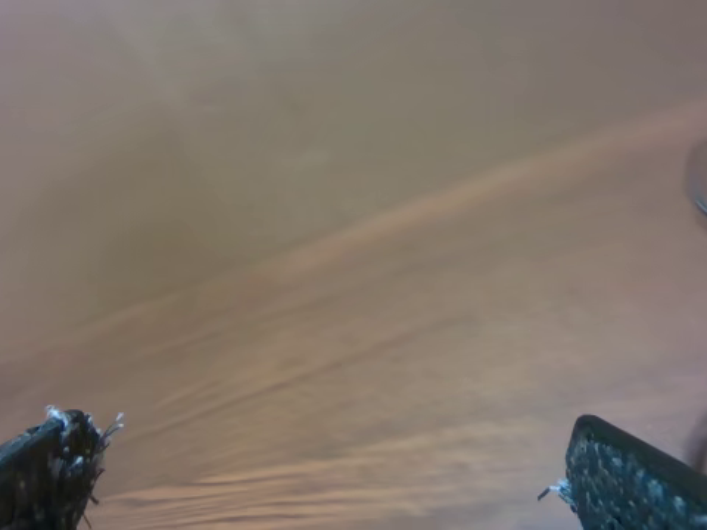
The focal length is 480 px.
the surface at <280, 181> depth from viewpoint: 659 millimeters
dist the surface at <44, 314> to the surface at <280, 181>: 547 millimeters
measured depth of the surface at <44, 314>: 856 millimeters
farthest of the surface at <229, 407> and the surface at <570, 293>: The surface at <229, 407>
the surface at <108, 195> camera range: 701 millimeters
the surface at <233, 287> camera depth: 679 millimeters
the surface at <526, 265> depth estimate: 440 millimeters
